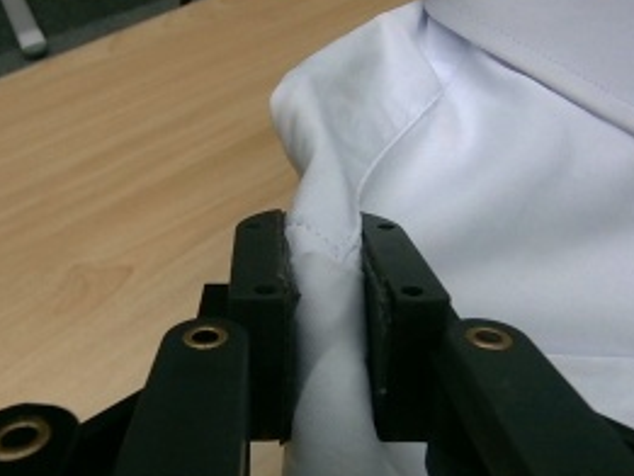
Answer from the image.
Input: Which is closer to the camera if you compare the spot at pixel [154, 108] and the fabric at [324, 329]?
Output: The fabric at [324, 329].
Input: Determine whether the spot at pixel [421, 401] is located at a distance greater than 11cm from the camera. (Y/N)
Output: N.
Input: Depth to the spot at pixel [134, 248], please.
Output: 24.3cm.
